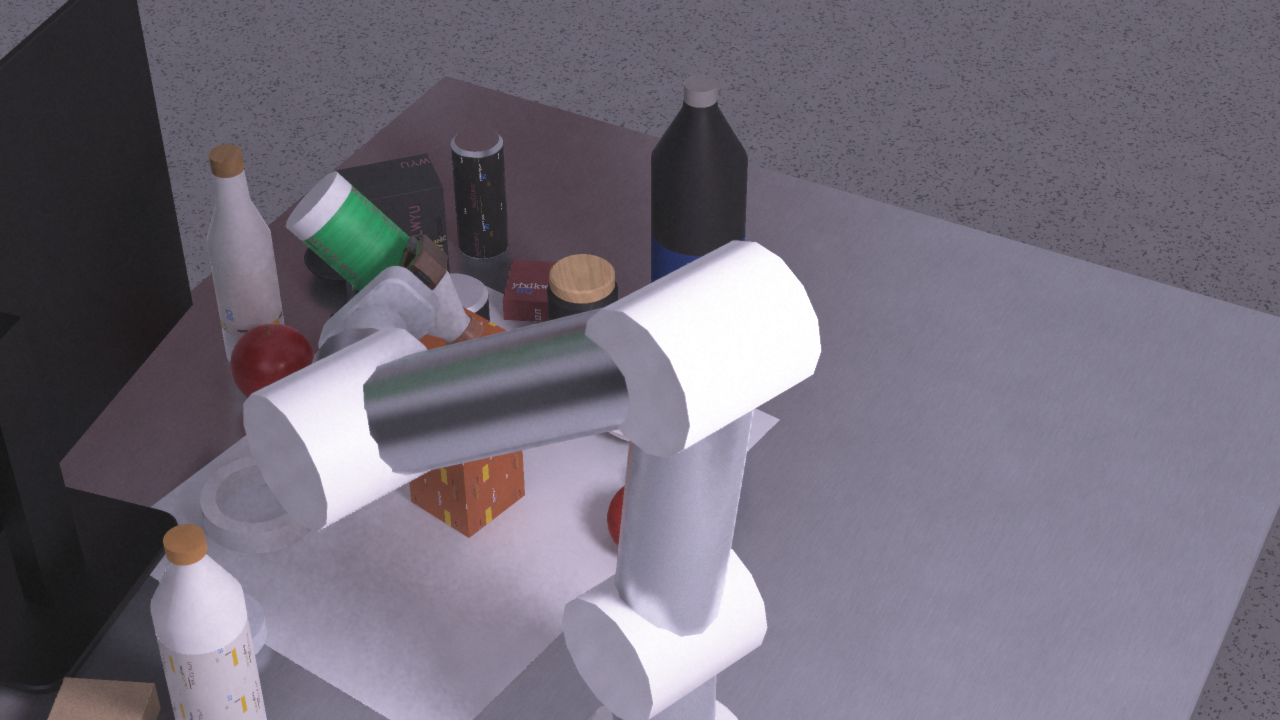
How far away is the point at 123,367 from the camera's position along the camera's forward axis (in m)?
1.755

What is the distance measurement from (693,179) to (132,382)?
589 millimetres

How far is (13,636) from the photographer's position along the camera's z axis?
1.641 meters

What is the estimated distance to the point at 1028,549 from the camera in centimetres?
173.0

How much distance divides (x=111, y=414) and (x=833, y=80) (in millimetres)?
2222

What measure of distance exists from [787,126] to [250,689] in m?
2.359

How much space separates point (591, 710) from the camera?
62.60 inches

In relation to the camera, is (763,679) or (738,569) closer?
(738,569)

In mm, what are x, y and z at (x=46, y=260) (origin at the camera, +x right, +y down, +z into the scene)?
(-480, -81, 1602)

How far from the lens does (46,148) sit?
156.9 centimetres

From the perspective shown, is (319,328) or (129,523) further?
(319,328)

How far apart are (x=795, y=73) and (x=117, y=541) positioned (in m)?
2.366

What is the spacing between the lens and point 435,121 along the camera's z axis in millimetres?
2276

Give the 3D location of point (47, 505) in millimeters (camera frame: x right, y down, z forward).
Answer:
(-487, 120, 1628)

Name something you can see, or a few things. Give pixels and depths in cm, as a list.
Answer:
- can (480, 193): 200.9 cm

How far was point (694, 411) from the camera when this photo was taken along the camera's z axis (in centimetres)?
117.7

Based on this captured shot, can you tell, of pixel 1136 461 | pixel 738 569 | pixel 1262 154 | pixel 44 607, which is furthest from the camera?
pixel 1262 154

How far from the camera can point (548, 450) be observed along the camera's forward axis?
1.833m
